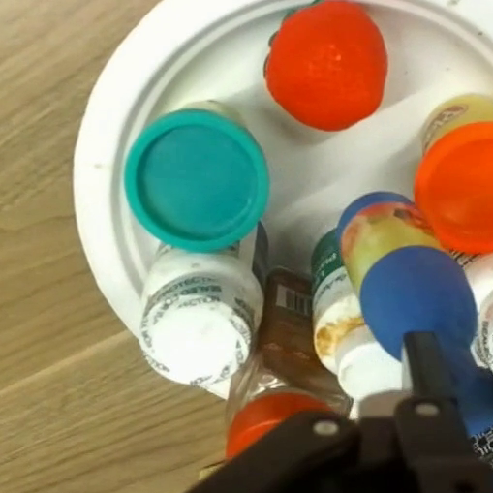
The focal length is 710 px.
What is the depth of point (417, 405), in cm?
12.8
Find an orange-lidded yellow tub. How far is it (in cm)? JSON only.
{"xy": [484, 186], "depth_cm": 26.2}
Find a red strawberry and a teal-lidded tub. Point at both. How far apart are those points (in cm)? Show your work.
Red strawberry: at (327, 66), depth: about 24.7 cm
Teal-lidded tub: at (195, 178), depth: about 25.3 cm
Gap across the image: about 6.1 cm
Depth gap = 25.3 - 24.7 = 0.6 cm
Distance = sqrt(gap across the image^2 + depth gap^2) = sqrt(6.1^2 + 0.6^2) = 6.1 cm
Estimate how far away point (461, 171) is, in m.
0.259
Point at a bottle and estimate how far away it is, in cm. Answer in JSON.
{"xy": [413, 290], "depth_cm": 19.3}
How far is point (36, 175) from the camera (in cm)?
30.6
